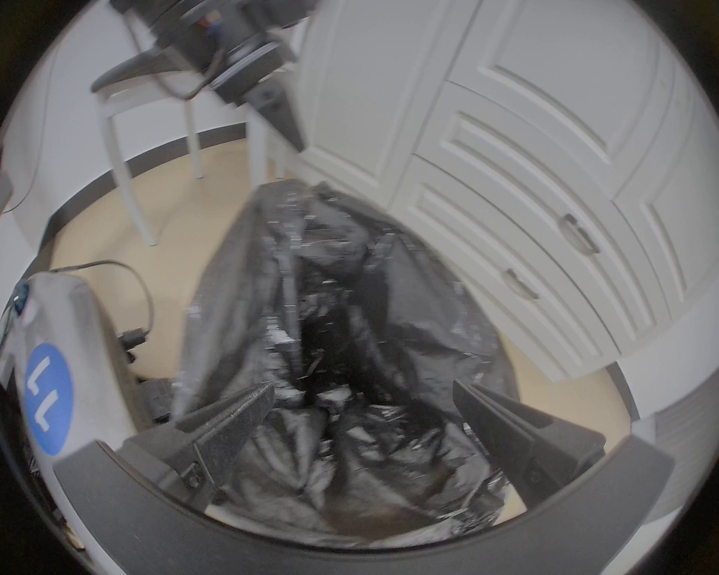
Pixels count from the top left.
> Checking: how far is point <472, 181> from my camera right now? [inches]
Its depth is about 13.7in.
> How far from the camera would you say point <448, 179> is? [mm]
379mm.
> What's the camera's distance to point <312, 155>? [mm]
Close to 570mm.
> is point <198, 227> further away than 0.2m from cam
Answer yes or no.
Yes
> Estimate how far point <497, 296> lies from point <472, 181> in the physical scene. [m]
roughly 0.301m
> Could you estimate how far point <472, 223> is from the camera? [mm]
I'd estimate 402mm.
